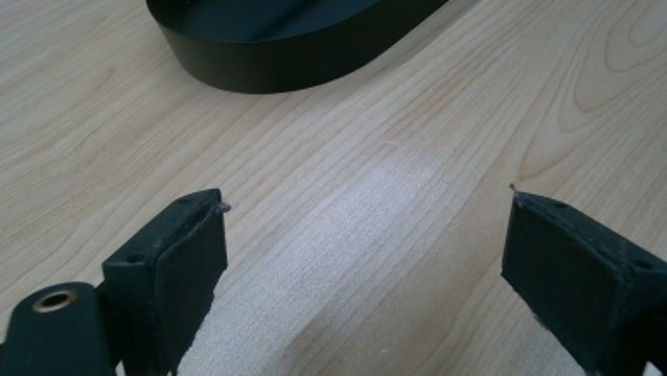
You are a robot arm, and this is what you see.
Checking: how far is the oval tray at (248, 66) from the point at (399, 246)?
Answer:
4.4 inches
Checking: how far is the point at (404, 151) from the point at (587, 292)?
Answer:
3.9 inches
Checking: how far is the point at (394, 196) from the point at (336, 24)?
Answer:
3.3 inches
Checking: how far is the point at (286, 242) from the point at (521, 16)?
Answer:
6.8 inches
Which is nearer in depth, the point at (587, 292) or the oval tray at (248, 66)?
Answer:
the point at (587, 292)
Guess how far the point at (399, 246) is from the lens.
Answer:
5.4 inches
